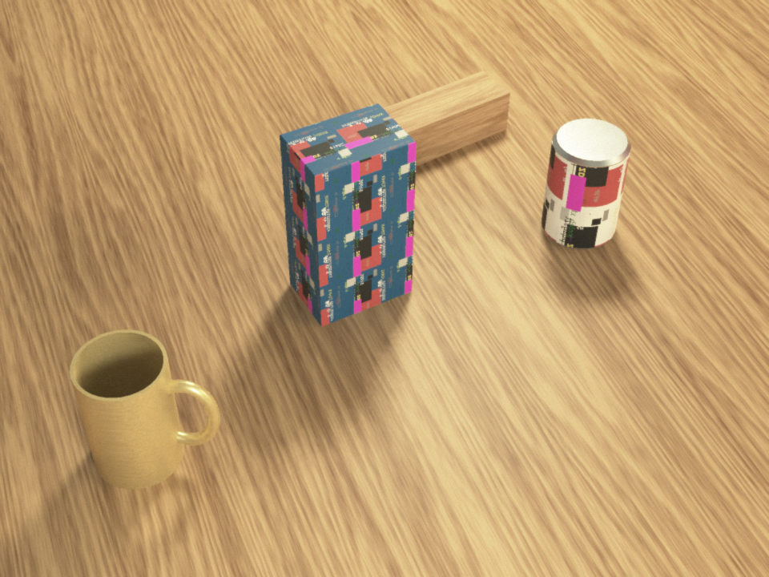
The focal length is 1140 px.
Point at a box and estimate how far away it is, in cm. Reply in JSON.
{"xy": [349, 211], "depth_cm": 97.1}
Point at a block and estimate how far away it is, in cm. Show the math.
Pixel: (453, 115)
Endpoints: (441, 87), (465, 146)
Size in the image = sqrt((465 - 441)^2 + (146 - 87)^2) = 64 px
Actual size ≈ 6.9 cm
Distance from the camera = focal length * actual size / size in the image = 1140 * 6.9 / 64 = 122.9 cm
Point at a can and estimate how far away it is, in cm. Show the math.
Pixel: (585, 183)
Endpoints: (576, 249), (595, 119)
Size in the image = sqrt((595 - 576)^2 + (249 - 119)^2) = 131 px
Actual size ≈ 12.6 cm
Distance from the camera = focal length * actual size / size in the image = 1140 * 12.6 / 131 = 109.6 cm
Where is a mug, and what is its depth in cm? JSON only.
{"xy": [138, 421], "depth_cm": 86.2}
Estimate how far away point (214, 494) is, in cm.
91.3
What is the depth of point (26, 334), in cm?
103.8
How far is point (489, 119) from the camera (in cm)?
124.2
